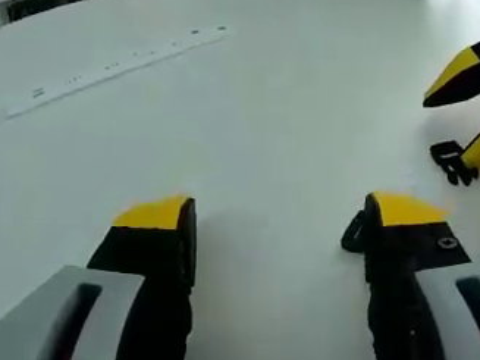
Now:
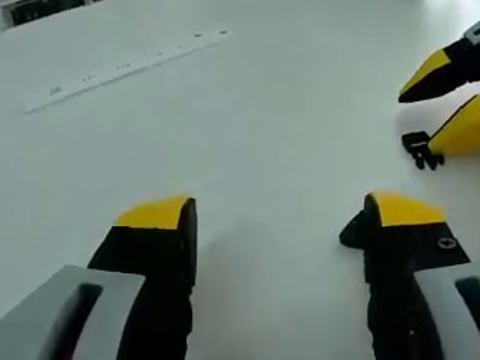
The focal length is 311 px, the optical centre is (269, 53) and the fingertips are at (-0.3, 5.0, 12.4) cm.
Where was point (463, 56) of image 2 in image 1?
out of view
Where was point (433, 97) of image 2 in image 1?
[459, 101]
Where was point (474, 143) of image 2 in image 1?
out of view
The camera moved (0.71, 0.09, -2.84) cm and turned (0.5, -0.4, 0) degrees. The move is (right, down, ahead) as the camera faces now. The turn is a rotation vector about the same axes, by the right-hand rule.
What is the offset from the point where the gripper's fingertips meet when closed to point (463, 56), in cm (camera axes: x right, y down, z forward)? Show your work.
In image 1: out of view, so can't triangulate
Estimated depth ≈ 19.7 cm
Right of the camera ≈ 14.3 cm
Down from the camera ≈ 0.2 cm
From the fingertips = (right, down, depth) - fingertips = (14.3, 0.2, 19.7) - (-0.3, 5.0, 12.4) = (14.6, -4.8, 7.3) cm
Between the fingers? no
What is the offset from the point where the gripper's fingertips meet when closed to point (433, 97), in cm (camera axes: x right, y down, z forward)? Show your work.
In image 1: (459, 101)
Lens distortion: too large to triangulate
Estimated depth ≈ 21.3 cm
Right of the camera ≈ 12.6 cm
Down from the camera ≈ 3.4 cm
From the fingertips = (right, down, depth) - fingertips = (12.6, 3.4, 21.3) - (-0.3, 5.0, 12.4) = (12.9, -1.6, 8.9) cm
Between the fingers? no
